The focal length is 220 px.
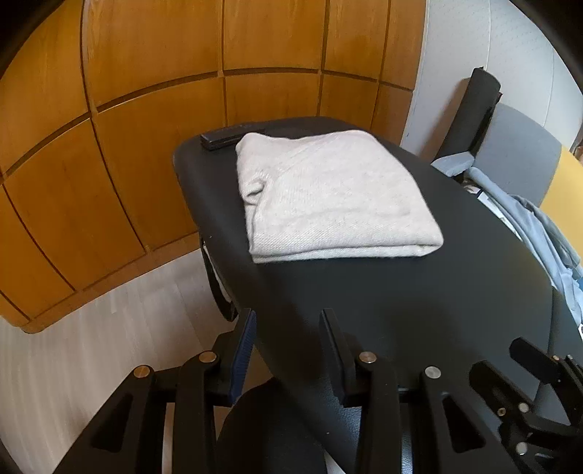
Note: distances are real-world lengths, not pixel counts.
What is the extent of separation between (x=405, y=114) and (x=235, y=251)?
4.568ft

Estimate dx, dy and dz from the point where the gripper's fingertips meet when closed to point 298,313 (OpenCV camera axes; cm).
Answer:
(0.8, 0.5, 1.8)

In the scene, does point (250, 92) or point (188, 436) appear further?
point (250, 92)

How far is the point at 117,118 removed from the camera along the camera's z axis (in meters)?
0.358

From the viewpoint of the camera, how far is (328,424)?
3.79 inches

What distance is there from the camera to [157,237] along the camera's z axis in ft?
2.184

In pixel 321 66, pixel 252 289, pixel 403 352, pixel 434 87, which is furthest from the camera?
pixel 434 87

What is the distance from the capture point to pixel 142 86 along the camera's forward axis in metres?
0.345

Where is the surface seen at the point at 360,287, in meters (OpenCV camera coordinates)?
(0.056, 0.026, 0.165)

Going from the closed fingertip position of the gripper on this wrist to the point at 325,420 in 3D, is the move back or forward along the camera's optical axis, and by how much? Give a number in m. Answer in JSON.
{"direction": "back", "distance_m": 0.033}

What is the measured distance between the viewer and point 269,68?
1.649 ft

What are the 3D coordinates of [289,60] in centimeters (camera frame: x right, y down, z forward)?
(0.8, -60.8, 51.1)

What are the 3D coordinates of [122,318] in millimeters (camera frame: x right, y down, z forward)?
(-579, 225, 612)

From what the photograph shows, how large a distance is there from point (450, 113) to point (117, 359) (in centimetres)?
184.5

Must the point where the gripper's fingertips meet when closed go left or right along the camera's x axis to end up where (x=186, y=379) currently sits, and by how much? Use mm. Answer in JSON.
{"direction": "left", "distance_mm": 30}

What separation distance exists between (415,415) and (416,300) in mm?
125

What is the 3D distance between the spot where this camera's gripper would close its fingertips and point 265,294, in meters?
0.032

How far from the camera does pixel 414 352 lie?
125 millimetres

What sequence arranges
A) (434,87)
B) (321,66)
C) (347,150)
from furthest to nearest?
1. (434,87)
2. (321,66)
3. (347,150)

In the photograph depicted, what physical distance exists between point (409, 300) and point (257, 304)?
118 millimetres

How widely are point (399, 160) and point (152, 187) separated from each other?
633 millimetres

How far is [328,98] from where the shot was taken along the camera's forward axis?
69.7 cm

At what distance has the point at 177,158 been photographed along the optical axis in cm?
31.1

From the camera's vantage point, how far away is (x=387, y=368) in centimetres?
6.3

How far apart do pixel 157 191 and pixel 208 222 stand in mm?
498

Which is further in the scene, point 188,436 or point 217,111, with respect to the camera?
point 217,111

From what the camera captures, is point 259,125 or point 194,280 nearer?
point 259,125
